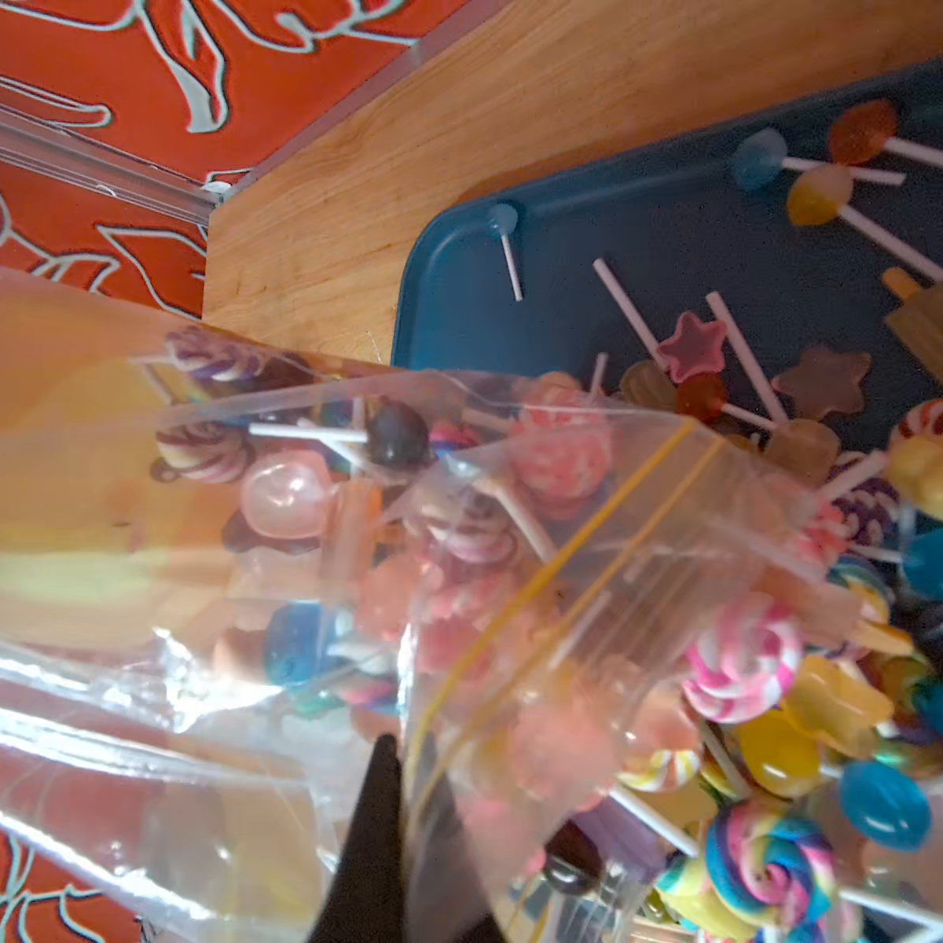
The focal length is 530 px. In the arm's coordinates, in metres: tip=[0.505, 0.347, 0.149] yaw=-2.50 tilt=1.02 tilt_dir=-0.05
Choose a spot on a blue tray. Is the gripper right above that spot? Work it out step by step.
Blue tray: at (654, 201)
Spot straight below the gripper: (697, 659)
Gap right in the picture ~ -0.007 m
Gap up in the picture ~ 0.146 m
Picture right, in the arm's axes = (cos(yaw), sin(yaw)) = (cos(-2.50), sin(-2.50)) = (-0.801, -0.598)
Picture up, in the arm's axes = (-sin(yaw), cos(yaw)) = (0.598, -0.801)
Move = gap right * picture right + gap up * picture up = -0.007 * (-0.801, -0.598) + 0.146 * (0.598, -0.801) = (0.093, -0.113) m
Goal = tip + move = (0.505, 0.347) + (0.093, -0.113) = (0.598, 0.234) m
Distance to move = sqrt(0.093**2 + (-0.113)**2) = 0.146 m
Lined up (within 0.02 m)? 0.146 >= 0.02, so no
